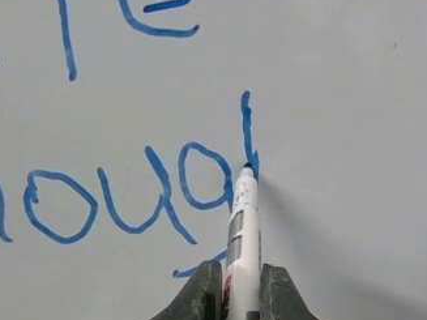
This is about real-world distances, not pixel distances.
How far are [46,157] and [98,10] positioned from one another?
0.183 feet

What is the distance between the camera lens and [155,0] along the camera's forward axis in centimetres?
18.8

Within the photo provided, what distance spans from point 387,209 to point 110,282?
0.366 feet

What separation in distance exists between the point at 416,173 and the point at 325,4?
68 mm

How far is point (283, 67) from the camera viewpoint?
0.630ft

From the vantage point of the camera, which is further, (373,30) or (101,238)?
(101,238)

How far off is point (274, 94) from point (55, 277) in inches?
4.40

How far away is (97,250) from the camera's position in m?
0.22

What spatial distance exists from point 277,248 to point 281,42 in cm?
7.8

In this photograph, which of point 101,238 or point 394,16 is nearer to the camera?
point 394,16

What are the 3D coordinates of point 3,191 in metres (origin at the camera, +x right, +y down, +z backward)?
(-0.076, 0.012, -0.215)

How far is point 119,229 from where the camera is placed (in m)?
0.22

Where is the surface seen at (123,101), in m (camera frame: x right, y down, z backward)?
(-0.030, -0.020, -0.200)

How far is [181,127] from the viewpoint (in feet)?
0.66

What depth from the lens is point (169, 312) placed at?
0.11 meters

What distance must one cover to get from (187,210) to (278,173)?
0.04 m

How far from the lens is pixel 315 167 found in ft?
0.67

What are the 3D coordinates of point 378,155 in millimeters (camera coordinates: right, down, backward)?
(59, -1, -200)

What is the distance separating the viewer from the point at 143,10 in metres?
0.19

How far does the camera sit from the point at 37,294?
0.23 meters

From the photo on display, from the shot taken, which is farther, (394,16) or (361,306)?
(361,306)
